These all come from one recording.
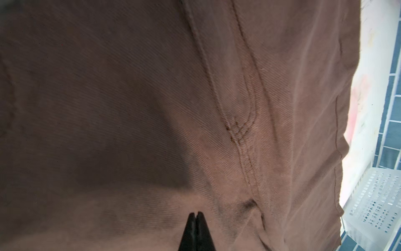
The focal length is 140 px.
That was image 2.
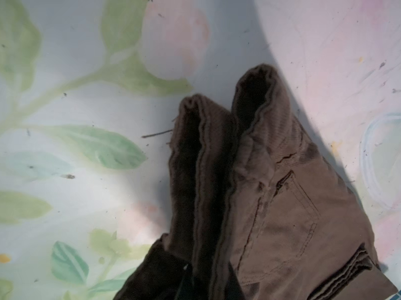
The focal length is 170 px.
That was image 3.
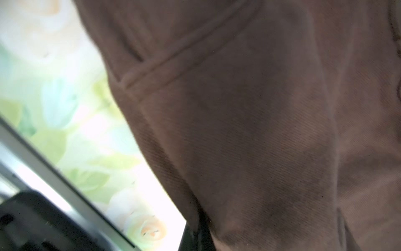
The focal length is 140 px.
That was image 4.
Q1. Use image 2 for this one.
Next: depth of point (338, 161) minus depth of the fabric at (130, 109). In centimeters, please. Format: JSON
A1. {"answer_cm": 18.0}

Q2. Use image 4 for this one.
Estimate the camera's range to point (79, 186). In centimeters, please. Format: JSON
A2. {"answer_cm": 10.4}

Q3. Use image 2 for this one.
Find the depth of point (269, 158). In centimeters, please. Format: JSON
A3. {"answer_cm": 13.1}

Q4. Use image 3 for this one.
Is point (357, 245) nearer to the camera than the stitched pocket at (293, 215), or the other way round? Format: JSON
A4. {"answer": "stitched pocket at (293, 215)"}

